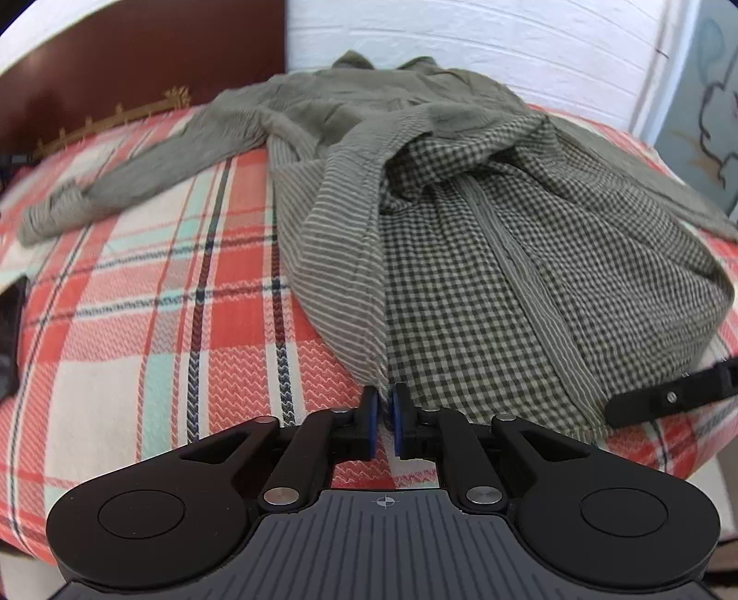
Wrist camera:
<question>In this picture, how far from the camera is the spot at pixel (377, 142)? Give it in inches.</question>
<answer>9 inches</answer>
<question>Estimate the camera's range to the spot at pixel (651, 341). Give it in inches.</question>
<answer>7 inches</answer>
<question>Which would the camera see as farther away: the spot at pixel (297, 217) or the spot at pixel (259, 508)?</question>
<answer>The spot at pixel (297, 217)</answer>
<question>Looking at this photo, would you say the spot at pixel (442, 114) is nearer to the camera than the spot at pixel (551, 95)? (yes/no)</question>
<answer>Yes</answer>
